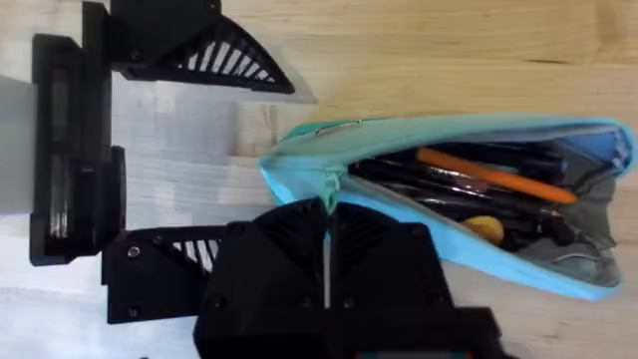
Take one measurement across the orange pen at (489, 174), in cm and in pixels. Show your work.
Actual size ≈ 11.0 cm
Opposite edges: (418, 153), (576, 200)
Size in the image = √((576 - 418)² + (200 - 153)²) = 165 px
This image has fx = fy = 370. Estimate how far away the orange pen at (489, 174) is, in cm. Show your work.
Depth = focal length · actual size / size in the image = 370 · 11.0 / 165 = 24.7 cm
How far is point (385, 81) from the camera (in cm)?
29.5
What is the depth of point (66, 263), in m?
0.166
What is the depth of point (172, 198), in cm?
32.0
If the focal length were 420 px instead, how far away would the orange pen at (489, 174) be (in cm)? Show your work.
Depth = focal length · actual size / size in the image = 420 · 11.0 / 165 = 28.0 cm
